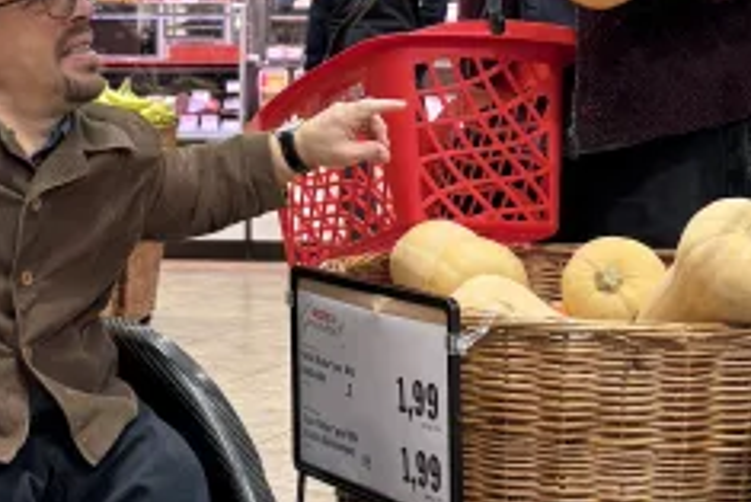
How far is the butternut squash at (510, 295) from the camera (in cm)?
183.9
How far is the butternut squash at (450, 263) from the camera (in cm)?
191.5
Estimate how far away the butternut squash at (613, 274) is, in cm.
193.1
